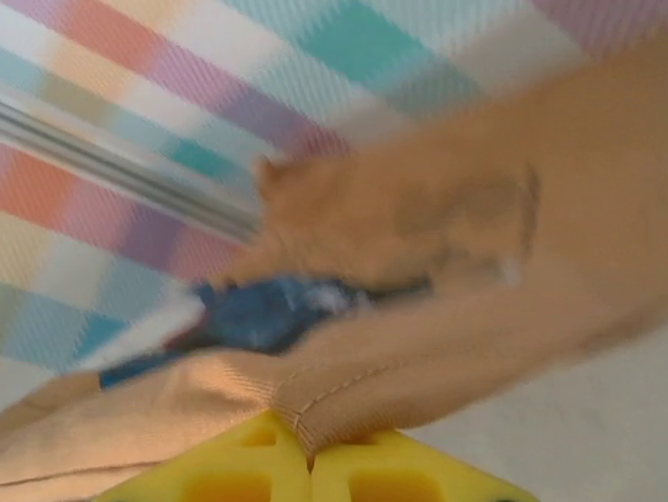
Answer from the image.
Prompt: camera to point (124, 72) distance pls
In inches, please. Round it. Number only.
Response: 23

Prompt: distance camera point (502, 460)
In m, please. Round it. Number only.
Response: 0.57

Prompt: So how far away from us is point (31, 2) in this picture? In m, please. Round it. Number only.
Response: 0.51

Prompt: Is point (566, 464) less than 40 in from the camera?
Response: Yep

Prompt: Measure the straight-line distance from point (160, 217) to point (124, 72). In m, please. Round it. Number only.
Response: 0.30

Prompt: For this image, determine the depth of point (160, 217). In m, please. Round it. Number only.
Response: 0.86

